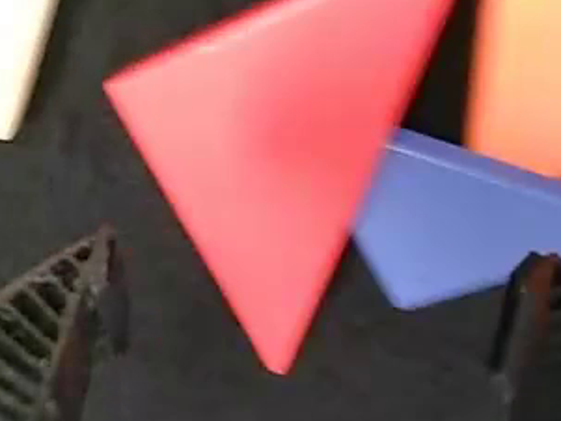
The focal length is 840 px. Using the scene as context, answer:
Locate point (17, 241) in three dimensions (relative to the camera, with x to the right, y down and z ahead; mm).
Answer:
(-53, 6, 169)

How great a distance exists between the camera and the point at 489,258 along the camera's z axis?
0.167 meters

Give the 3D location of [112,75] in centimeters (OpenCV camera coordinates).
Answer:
(-3.1, -2.5, 15.3)

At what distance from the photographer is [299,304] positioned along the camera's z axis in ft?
0.575

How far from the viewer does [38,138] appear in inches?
6.22

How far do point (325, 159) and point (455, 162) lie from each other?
0.023 m

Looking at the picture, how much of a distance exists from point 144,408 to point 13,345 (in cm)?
9.4

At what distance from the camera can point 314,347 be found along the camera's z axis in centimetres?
18.7

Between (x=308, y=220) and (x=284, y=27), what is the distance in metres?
0.039

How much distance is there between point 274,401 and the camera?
19.4 cm

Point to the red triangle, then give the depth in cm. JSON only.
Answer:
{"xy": [293, 129], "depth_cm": 15.3}

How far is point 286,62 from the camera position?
146mm

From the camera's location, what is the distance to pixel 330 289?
0.180 m

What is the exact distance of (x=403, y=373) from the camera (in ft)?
0.630

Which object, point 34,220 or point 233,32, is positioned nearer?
point 233,32

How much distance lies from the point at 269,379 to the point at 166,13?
0.085 metres

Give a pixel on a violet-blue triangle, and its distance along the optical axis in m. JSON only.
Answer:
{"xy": [491, 231], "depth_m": 0.163}

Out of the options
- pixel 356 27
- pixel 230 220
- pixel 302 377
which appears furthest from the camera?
pixel 302 377

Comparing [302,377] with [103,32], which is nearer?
[103,32]
